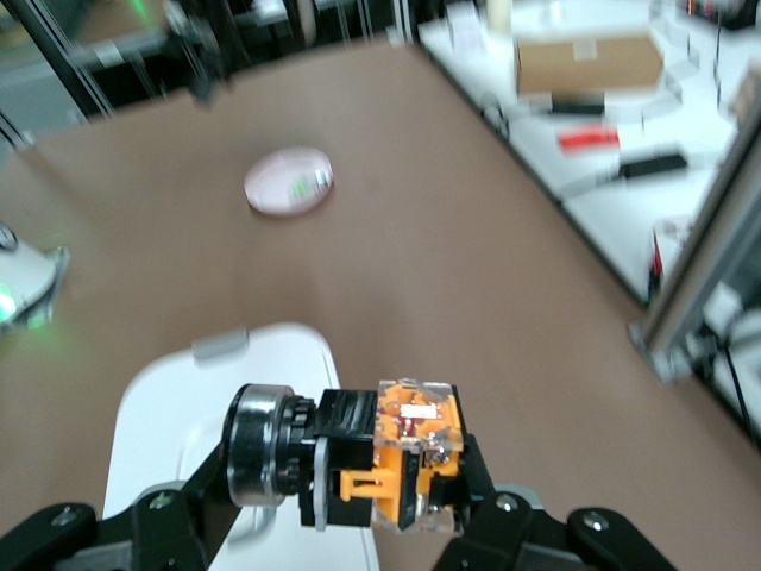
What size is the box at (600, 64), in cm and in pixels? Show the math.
Actual size ≈ 29.7 cm
Edges: (516, 68), (661, 62)
Apparent size = √((661 - 516)² + (68 - 62)²) = 145 px
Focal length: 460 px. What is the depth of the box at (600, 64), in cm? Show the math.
Depth = focal length · actual size / apparent size = 460 · 29.7 / 145 = 94.2 cm
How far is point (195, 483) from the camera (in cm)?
12.1
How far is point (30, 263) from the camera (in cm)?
85.4
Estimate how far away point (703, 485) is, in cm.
50.2
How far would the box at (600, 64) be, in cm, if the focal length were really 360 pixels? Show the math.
Depth = focal length · actual size / apparent size = 360 · 29.7 / 145 = 73.7 cm
